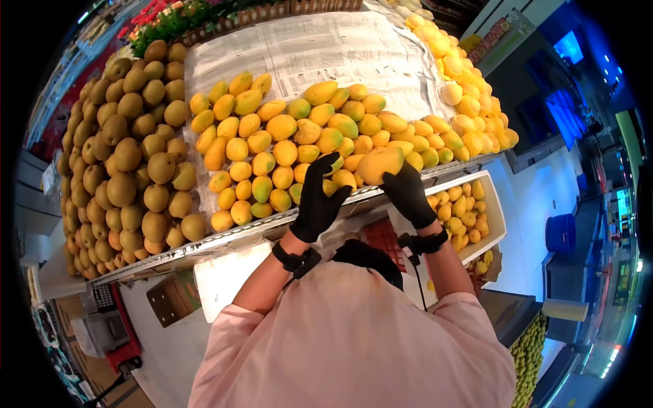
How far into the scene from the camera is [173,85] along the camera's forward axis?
1.317 feet

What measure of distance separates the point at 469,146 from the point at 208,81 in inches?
38.59

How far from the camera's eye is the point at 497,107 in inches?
27.87

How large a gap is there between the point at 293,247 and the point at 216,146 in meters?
0.36

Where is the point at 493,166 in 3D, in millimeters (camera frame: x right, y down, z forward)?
(1661, -501, 1715)

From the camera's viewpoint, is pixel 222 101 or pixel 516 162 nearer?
pixel 222 101

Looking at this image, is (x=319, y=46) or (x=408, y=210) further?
(x=319, y=46)

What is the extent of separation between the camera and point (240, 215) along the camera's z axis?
51.3 centimetres

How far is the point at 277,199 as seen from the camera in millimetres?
543

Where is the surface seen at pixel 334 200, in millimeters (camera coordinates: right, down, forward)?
(-1, -22, 365)

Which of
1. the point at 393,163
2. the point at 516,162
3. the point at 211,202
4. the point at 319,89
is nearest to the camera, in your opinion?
the point at 393,163

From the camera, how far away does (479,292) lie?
1.25 metres

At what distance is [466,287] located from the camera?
1.160 ft

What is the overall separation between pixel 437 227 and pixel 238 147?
0.52 m

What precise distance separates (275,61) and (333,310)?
2.341 ft

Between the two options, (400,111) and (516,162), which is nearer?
(400,111)

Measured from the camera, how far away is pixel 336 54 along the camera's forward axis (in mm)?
583

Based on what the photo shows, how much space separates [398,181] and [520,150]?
2700mm

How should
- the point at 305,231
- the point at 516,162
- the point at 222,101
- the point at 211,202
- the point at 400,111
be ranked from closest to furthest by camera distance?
the point at 305,231
the point at 222,101
the point at 211,202
the point at 400,111
the point at 516,162

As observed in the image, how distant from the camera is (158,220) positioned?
1.506 ft

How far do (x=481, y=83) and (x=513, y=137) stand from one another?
30.7cm

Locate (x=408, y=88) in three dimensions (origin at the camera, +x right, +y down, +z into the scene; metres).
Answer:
(0.285, -0.484, 0.677)

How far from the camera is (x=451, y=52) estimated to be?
65.5 centimetres
